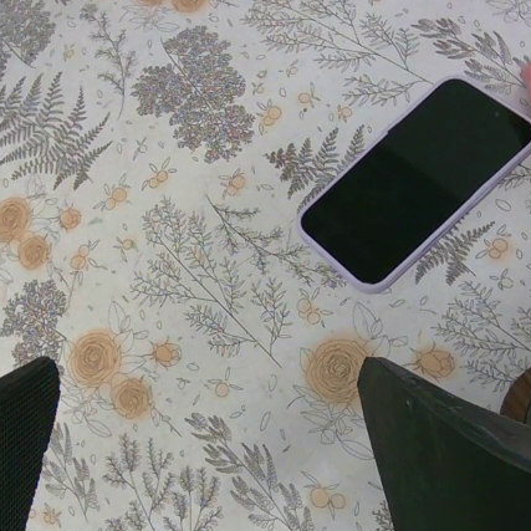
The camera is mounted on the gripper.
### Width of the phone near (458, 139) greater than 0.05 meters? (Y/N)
Y

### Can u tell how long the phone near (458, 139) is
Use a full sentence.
In the real world, the longest dimension of the phone near (458, 139) is about 0.149 meters.

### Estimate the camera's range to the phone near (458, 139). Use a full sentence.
Looking through the camera, the phone near (458, 139) is about 0.342 meters away.

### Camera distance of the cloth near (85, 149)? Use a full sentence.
Looking through the camera, the cloth near (85, 149) is about 0.439 meters away.

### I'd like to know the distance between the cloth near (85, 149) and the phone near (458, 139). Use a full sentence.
A straight line from the cloth near (85, 149) to the phone near (458, 139) would be 0.280 meters long.

